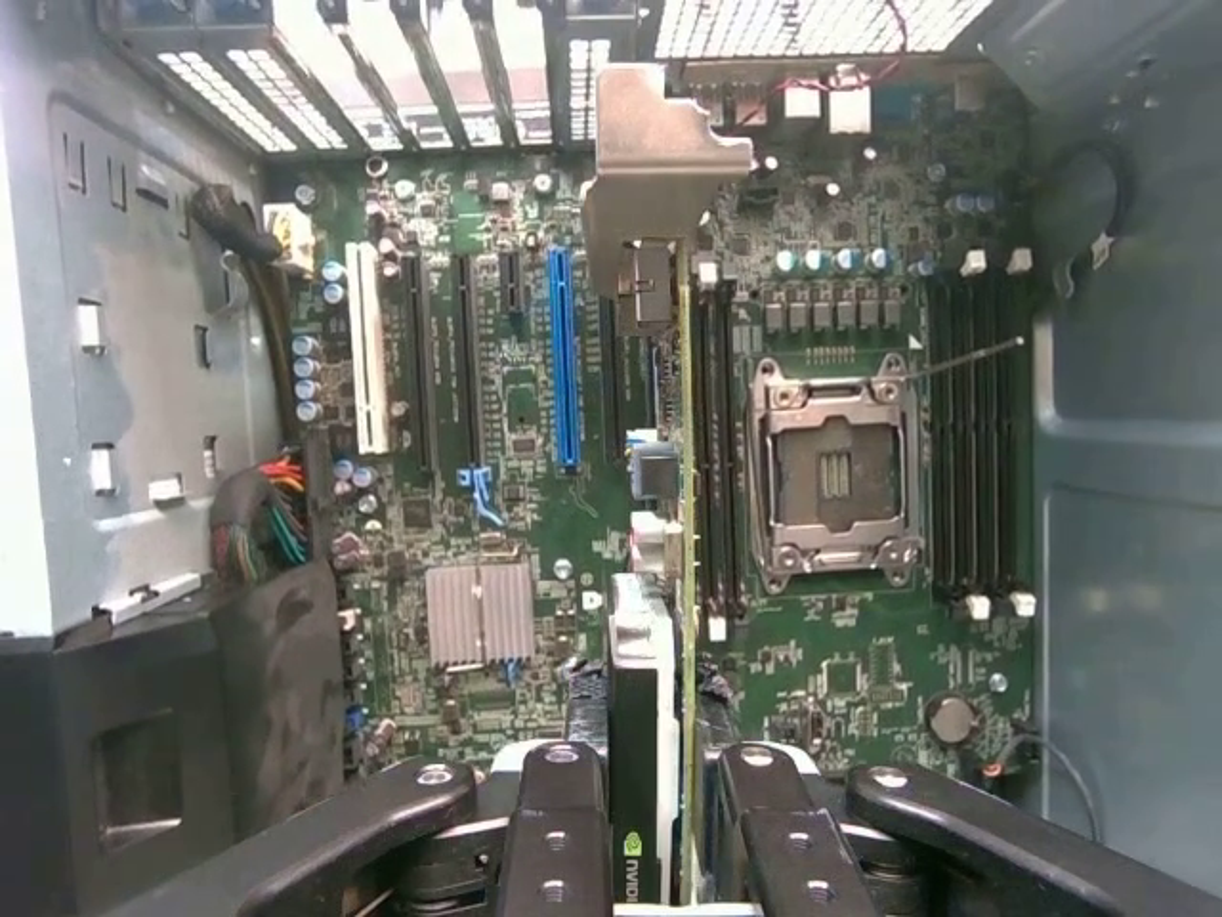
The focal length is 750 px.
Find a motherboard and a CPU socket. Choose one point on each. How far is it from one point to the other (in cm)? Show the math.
Motherboard: pixel (485, 402), depth ≈ 32.2 cm
CPU socket: pixel (833, 476), depth ≈ 32.8 cm
Difference across the image ≈ 15.4 cm
Depth difference = 32.8 - 32.2 = 0.6 cm
Distance = sqrt(difference across the image^2 + depth difference^2) = sqrt(15.4^2 + 0.6^2) = 15.4 cm
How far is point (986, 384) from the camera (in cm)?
32.8
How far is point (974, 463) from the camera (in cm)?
33.2
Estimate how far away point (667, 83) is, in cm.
29.2
